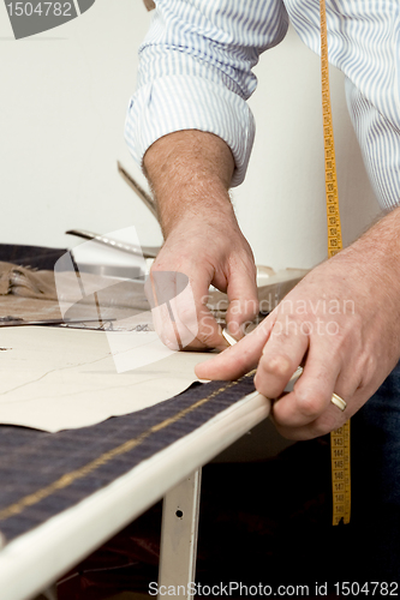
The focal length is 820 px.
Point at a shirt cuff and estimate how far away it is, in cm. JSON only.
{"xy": [190, 114], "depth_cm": 81.2}
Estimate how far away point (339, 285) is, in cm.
56.5
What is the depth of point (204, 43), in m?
0.866
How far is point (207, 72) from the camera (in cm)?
86.4
